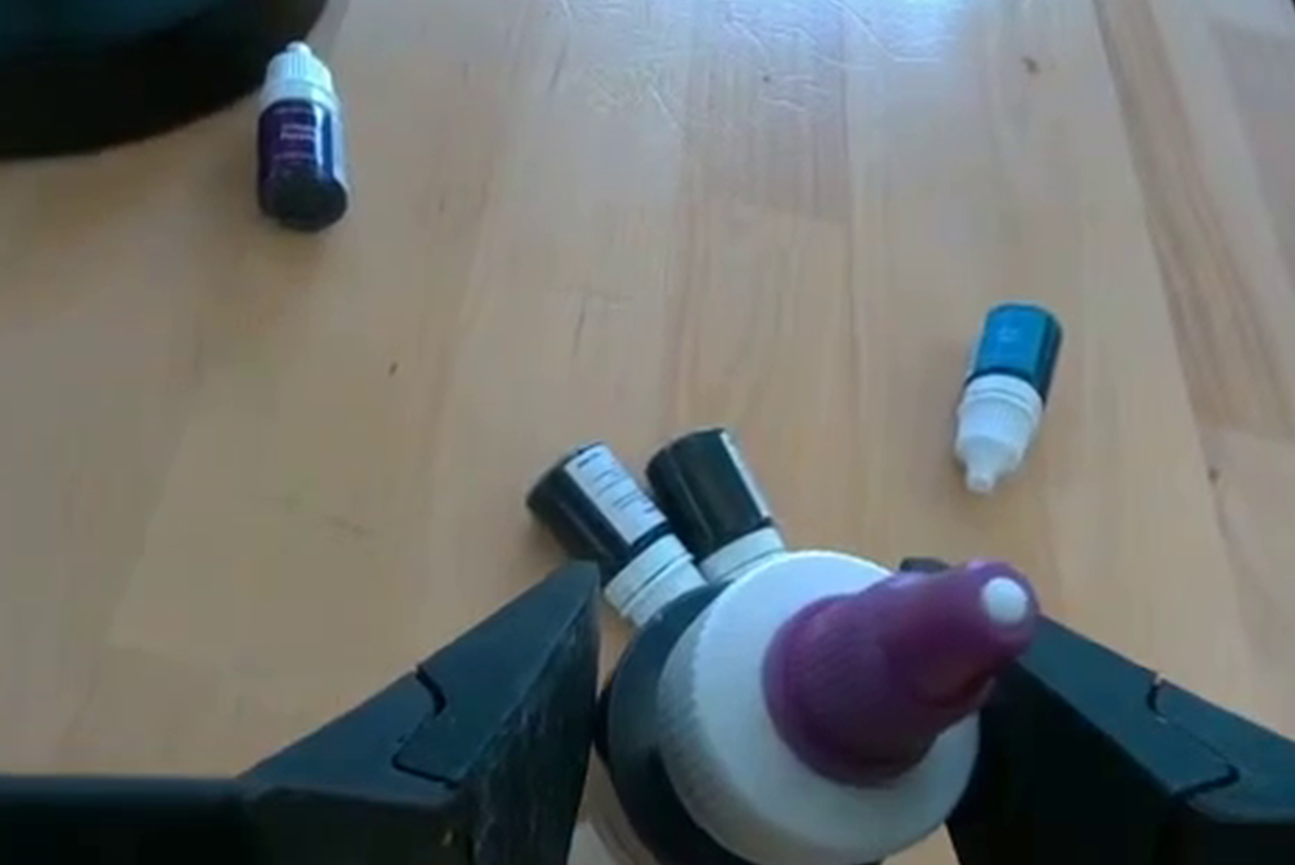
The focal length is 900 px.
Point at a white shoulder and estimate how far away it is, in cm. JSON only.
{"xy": [729, 724], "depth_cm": 7.5}
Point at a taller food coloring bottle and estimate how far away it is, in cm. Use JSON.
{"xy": [815, 727], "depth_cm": 7.1}
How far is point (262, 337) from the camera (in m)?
0.189
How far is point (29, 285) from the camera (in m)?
0.184
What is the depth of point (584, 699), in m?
0.093
